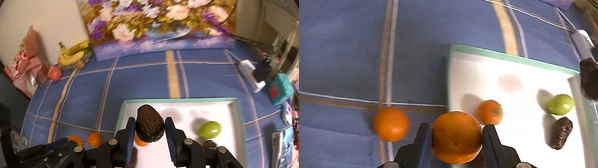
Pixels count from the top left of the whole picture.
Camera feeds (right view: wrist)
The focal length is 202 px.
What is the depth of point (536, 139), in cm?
27.9
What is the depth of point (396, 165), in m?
0.074
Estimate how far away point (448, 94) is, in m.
0.233
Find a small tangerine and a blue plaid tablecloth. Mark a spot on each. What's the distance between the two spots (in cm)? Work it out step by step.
Small tangerine: pixel (490, 112), depth ≈ 24.0 cm
Blue plaid tablecloth: pixel (319, 41), depth ≈ 22.5 cm
Gap across the image ≈ 24.2 cm
Depth gap = 24.0 - 22.5 = 1.5 cm
Distance = sqrt(gap across the image^2 + depth gap^2) = sqrt(24.2^2 + 1.5^2) = 24.2 cm
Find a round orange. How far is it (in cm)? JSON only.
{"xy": [456, 142], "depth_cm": 11.0}
